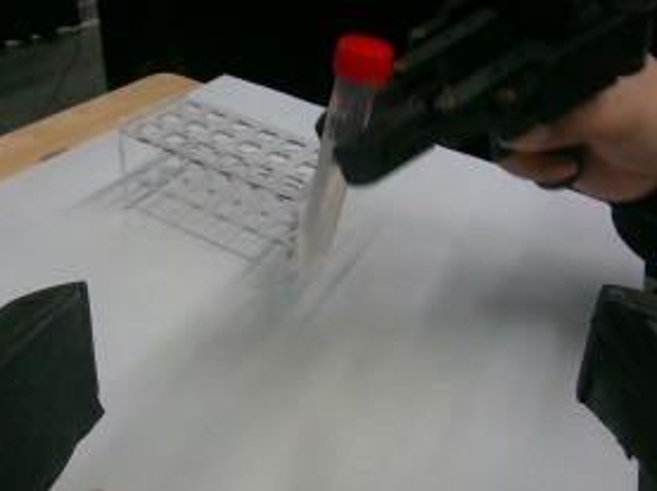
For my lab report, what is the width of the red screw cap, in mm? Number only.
21
